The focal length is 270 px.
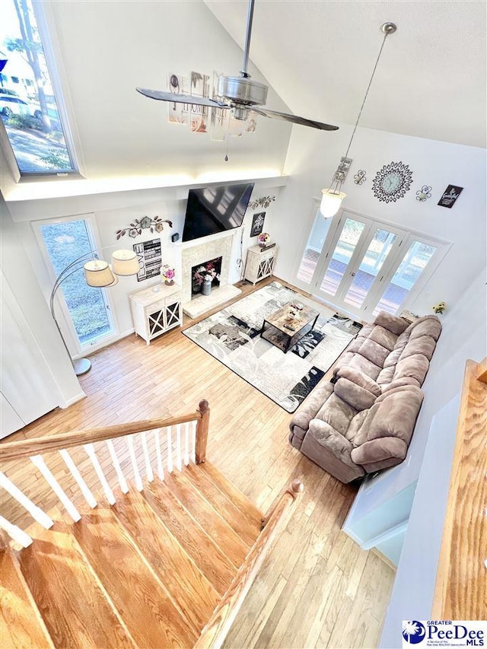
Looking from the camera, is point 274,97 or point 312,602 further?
point 274,97

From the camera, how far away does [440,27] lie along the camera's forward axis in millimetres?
2303

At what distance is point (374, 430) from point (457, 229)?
12.2 feet

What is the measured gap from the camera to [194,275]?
5387 mm

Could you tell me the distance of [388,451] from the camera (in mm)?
2486

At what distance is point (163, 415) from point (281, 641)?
94.0 inches

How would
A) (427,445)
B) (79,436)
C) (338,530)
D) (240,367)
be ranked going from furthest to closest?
(240,367) → (338,530) → (427,445) → (79,436)

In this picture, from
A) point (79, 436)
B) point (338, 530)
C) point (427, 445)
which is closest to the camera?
point (79, 436)

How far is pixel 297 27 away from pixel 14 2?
262cm

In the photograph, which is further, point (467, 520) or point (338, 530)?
point (338, 530)

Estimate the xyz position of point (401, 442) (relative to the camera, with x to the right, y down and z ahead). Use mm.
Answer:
(1445, 1079, 2494)

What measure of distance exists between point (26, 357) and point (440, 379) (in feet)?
13.9

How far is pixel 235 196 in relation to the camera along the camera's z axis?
484 cm

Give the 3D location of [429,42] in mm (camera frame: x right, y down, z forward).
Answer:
(1688, -2554, 2473)

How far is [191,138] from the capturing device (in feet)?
12.8

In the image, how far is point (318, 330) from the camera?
5496 mm

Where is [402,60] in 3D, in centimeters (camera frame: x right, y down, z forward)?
(163, -271, 279)

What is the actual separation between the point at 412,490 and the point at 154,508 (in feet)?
6.39

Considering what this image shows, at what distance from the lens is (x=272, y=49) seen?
347 centimetres

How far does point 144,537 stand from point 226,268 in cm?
489

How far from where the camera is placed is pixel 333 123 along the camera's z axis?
189 inches

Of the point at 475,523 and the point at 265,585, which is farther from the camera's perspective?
the point at 265,585

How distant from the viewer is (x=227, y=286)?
19.9 ft
